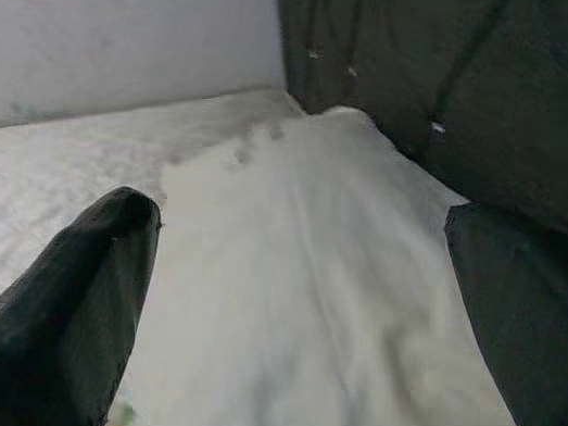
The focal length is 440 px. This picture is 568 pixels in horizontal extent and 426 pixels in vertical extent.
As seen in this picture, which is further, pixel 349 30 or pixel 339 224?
pixel 349 30

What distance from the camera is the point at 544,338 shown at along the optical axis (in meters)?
0.07

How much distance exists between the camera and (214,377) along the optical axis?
0.25m

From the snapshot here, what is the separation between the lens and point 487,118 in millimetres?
375

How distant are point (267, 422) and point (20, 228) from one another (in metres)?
0.67

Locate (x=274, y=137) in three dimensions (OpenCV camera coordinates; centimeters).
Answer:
(-1.1, -8.5, 49.8)

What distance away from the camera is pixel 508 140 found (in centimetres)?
35.1

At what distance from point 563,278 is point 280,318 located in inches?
8.17

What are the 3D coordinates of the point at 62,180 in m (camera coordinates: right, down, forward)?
(-0.458, -0.066, 0.901)

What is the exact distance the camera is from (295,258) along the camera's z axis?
30.0cm

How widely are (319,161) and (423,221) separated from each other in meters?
0.13

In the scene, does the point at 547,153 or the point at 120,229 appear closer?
the point at 120,229

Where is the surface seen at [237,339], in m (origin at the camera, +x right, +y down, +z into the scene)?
(-0.028, 0.075, 0.265)

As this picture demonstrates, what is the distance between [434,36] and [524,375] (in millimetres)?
421

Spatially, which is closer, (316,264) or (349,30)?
(316,264)

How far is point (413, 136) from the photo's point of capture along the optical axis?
0.51 m

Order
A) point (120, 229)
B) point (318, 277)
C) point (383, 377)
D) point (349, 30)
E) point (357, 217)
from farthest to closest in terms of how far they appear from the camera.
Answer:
1. point (349, 30)
2. point (357, 217)
3. point (318, 277)
4. point (383, 377)
5. point (120, 229)

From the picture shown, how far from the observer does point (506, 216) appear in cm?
8.7

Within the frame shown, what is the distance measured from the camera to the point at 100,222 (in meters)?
0.08

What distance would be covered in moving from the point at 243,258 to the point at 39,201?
0.67m

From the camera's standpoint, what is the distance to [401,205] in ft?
1.09

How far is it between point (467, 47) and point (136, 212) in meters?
0.38

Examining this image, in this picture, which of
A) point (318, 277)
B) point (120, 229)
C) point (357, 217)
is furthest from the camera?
point (357, 217)
